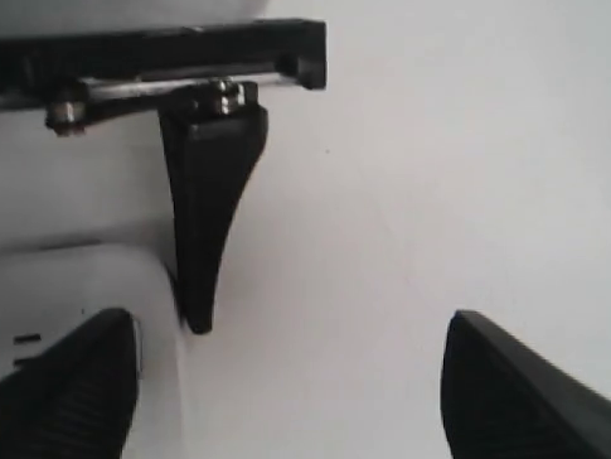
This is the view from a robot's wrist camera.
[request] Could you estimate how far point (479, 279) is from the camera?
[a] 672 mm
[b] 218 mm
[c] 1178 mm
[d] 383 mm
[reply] [b] 218 mm
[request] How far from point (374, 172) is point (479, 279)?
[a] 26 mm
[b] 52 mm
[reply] [b] 52 mm
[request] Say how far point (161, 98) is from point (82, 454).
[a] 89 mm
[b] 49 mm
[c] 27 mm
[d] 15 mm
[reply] [a] 89 mm
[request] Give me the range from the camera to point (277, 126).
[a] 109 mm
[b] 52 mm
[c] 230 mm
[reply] [c] 230 mm
